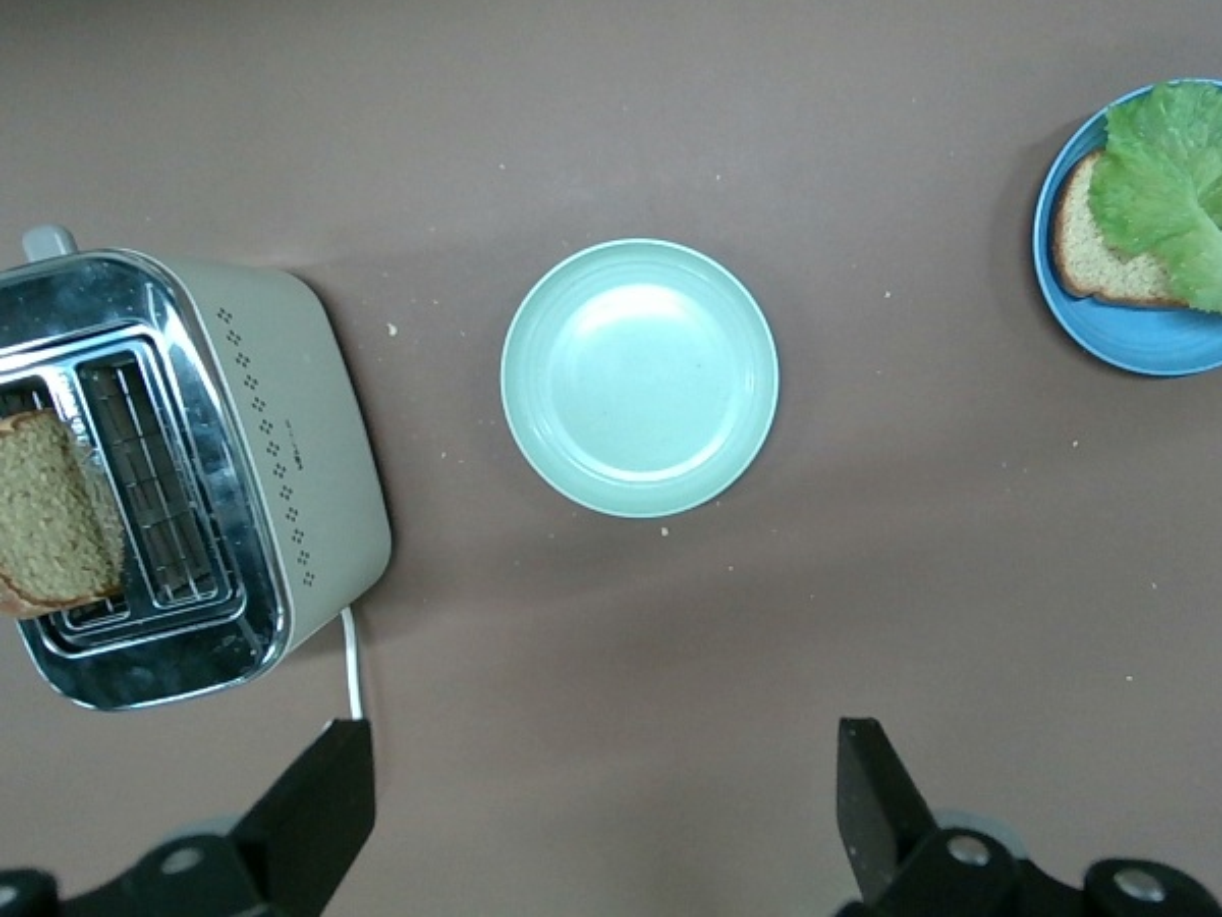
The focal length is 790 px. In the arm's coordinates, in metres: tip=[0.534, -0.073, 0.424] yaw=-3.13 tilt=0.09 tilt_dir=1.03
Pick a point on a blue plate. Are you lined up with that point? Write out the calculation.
Blue plate: at (640, 357)
Going straight down, the gripper lands at: (674, 423)
Offset right in the image ≈ -0.023 m
Offset up in the image ≈ 0.048 m
Image right, in the arm's axes = (cos(yaw), sin(yaw)) = (cos(-3.13), sin(-3.13)) = (-1.000, -0.012)
Image up, in the arm's axes = (-sin(yaw), cos(yaw)) = (0.012, -1.000)
Move = offset right × image right + offset up × image up = -0.023 × (-1.000, -0.012) + 0.048 × (0.012, -1.000) = (0.024, -0.048) m
New position = tip + move = (0.534, -0.073) + (0.024, -0.048) = (0.558, -0.121) m
Distance to move = √(0.024² + (-0.048)²) = 0.054 m
Lined up (within 0.02 m)? 0.054 ≥ 0.02, so no
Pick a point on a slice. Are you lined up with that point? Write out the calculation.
Slice: at (62, 528)
Going straight down, the gripper lands at: (674, 423)
Offset right in the image ≈ -0.324 m
Offset up in the image ≈ -0.024 m
Image right, in the arm's axes = (cos(yaw), sin(yaw)) = (cos(-3.13), sin(-3.13)) = (-1.000, -0.012)
Image up, in the arm's axes = (-sin(yaw), cos(yaw)) = (0.012, -1.000)
Move = offset right × image right + offset up × image up = -0.324 × (-1.000, -0.012) + (-0.024) × (0.012, -1.000) = (0.324, 0.028) m
New position = tip + move = (0.534, -0.073) + (0.324, 0.028) = (0.858, -0.045) m
Distance to move = √(0.324² + 0.028²) = 0.325 m
Lined up (within 0.02 m)? 0.325 ≥ 0.02, so no
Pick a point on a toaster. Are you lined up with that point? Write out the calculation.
Toaster: at (196, 378)
Going straight down, the gripper lands at: (674, 423)
Offset right in the image ≈ -0.245 m
Offset up in the image ≈ 0.055 m
Image right, in the arm's axes = (cos(yaw), sin(yaw)) = (cos(-3.13), sin(-3.13)) = (-1.000, -0.012)
Image up, in the arm's axes = (-sin(yaw), cos(yaw)) = (0.012, -1.000)
Move = offset right × image right + offset up × image up = -0.245 × (-1.000, -0.012) + 0.055 × (0.012, -1.000) = (0.246, -0.052) m
New position = tip + move = (0.534, -0.073) + (0.246, -0.052) = (0.780, -0.125) m
Distance to move = √(0.246² + (-0.052)²) = 0.251 m
Lined up (within 0.02 m)? 0.251 ≥ 0.02, so no
